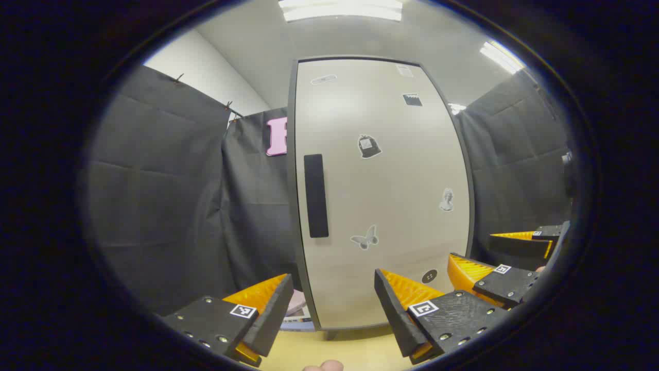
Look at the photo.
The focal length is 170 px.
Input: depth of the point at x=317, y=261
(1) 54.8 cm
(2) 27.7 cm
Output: 2
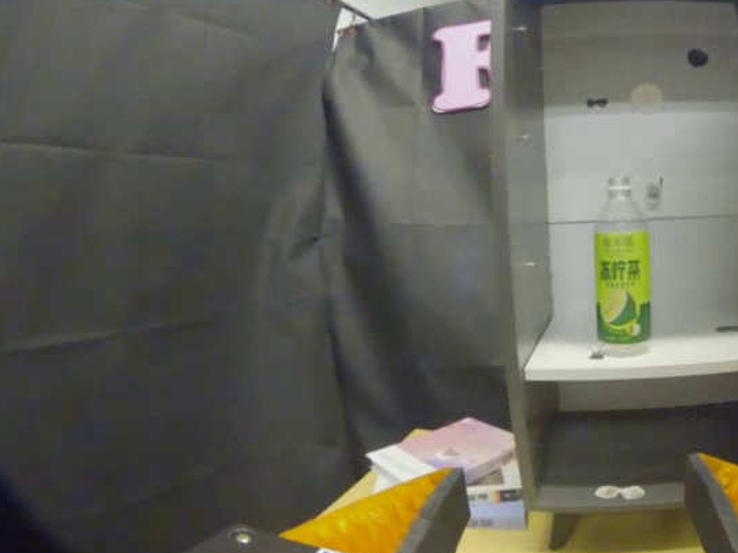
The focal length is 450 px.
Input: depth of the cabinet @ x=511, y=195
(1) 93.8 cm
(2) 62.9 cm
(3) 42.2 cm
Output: 3
